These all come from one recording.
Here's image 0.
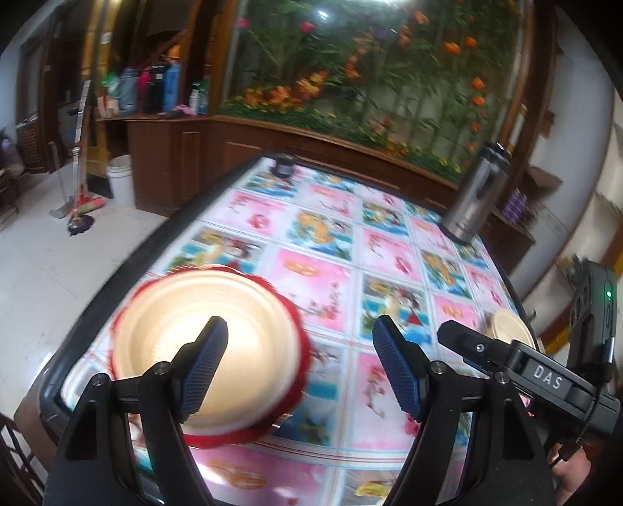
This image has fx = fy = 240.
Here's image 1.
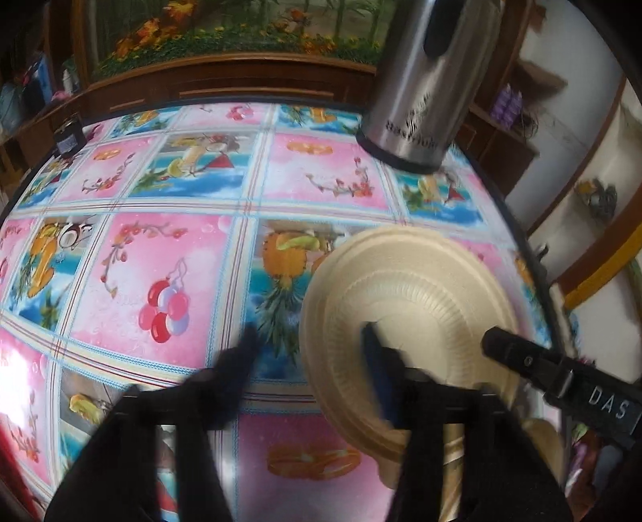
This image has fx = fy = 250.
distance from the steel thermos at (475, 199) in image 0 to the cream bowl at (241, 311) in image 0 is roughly 63.4 centimeters
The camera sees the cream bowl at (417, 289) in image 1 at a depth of 17.7 centimeters.
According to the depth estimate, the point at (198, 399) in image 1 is 6.8 centimeters from the camera.
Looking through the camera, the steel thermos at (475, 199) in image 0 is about 50.3 centimeters away.
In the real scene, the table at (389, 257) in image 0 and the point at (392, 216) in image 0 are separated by 19.5 centimeters, point to point.
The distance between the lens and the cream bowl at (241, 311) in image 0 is 20.4 centimeters.
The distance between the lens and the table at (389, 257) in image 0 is 45.1 centimeters.
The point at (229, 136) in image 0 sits 130.6 centimeters from the camera.
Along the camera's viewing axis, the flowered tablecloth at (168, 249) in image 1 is 17.4 centimeters out.
